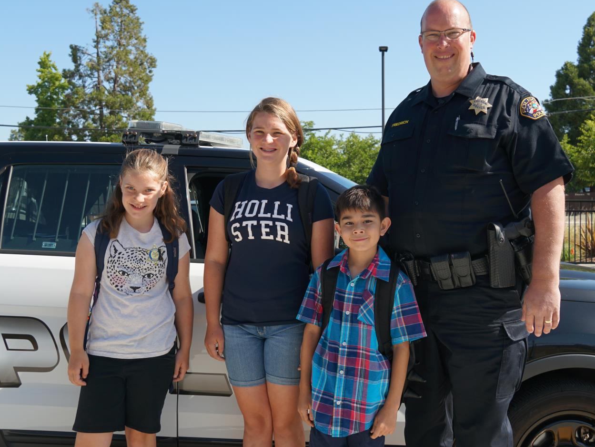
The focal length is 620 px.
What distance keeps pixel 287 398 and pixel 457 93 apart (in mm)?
1440

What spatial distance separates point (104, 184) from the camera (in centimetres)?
303

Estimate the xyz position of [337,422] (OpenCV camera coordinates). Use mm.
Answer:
(154, 764, 2391)

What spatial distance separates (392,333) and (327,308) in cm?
27

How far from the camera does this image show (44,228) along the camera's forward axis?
2974 mm

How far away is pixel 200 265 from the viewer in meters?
2.93

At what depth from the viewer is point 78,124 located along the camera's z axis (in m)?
36.2

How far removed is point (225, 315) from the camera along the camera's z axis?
259cm

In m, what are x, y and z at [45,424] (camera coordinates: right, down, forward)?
(-1.14, 0.91, 2.83)

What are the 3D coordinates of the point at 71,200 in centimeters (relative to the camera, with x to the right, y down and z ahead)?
(-110, -11, 301)

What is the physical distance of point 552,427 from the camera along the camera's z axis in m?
2.74

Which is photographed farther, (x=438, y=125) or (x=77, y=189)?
(x=77, y=189)

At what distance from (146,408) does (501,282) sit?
5.07 ft

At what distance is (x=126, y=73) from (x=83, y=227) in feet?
123

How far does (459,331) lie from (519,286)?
29 cm

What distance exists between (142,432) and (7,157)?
4.91 ft

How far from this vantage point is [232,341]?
2567mm

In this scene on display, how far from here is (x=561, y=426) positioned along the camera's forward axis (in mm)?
2745

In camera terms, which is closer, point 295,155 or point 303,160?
point 295,155

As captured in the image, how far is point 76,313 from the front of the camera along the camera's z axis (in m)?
2.55

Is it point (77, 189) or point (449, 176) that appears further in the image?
point (77, 189)
